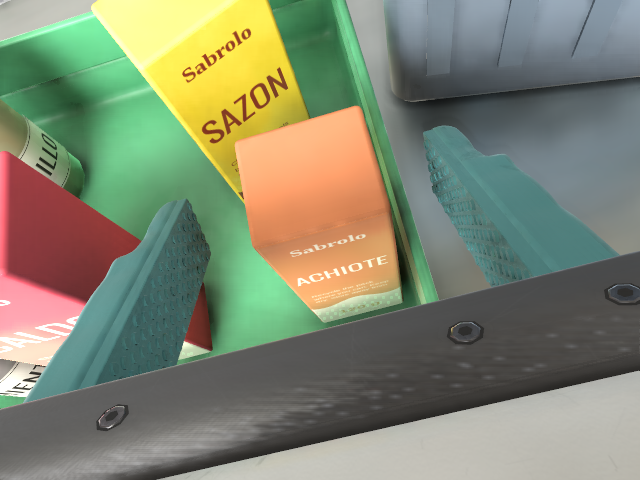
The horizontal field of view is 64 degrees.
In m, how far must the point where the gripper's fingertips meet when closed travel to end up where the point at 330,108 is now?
0.144

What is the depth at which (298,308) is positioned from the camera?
0.274 m

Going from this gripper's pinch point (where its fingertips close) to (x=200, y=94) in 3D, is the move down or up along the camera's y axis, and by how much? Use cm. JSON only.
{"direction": "up", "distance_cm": 3.9}

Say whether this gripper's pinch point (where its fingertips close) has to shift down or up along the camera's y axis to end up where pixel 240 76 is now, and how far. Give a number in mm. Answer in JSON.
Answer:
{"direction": "up", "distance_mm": 48}

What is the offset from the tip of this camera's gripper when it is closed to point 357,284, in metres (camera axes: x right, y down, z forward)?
(0.019, 0.035, 0.031)

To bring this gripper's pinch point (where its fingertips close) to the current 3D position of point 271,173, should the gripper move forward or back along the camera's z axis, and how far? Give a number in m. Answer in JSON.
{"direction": "back", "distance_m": 0.021}

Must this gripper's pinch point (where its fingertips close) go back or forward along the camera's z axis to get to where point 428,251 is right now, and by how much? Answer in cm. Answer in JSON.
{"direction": "forward", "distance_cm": 9.2}

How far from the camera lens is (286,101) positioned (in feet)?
0.760

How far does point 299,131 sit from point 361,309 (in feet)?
0.385

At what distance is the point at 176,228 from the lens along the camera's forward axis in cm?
16.5

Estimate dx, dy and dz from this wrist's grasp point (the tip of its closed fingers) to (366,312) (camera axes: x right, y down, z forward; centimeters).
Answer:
(2.7, 5.4, 8.2)

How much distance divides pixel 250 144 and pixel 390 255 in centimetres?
6.5

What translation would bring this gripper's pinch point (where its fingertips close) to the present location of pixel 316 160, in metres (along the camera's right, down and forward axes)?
(0.002, -0.009, -0.022)

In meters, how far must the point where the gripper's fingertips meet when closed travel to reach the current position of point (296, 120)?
0.075

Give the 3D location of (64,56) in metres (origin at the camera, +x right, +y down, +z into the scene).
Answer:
(-0.152, -0.109, 0.307)

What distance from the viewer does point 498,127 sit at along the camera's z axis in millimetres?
294

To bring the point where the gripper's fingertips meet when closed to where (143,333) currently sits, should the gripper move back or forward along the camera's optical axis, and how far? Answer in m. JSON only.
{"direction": "back", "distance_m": 0.061}

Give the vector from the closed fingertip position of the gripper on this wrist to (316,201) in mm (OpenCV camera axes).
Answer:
(2, 4, -27)

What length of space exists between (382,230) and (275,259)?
3.6 cm

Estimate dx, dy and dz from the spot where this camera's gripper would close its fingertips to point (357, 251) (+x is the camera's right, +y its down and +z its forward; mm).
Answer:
(16, 20, -6)
